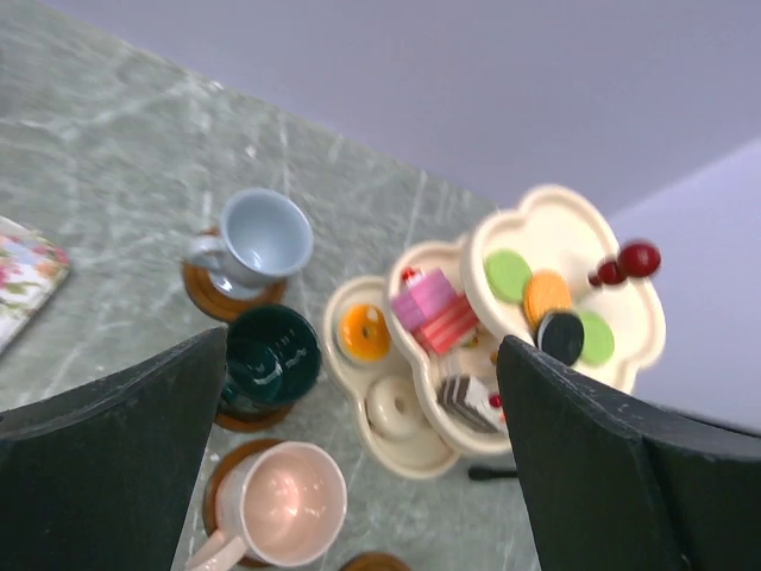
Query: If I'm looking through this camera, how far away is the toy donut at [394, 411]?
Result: 51.9 centimeters.
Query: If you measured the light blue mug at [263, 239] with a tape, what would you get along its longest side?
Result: 12.0 centimeters.
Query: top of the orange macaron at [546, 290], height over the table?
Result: 25.6 centimeters.
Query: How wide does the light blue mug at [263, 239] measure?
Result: 7.9 centimeters.
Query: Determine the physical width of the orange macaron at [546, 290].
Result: 3.1 centimeters.
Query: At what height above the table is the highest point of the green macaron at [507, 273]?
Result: 24.8 centimeters.
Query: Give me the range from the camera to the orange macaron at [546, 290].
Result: 36.0 centimeters.
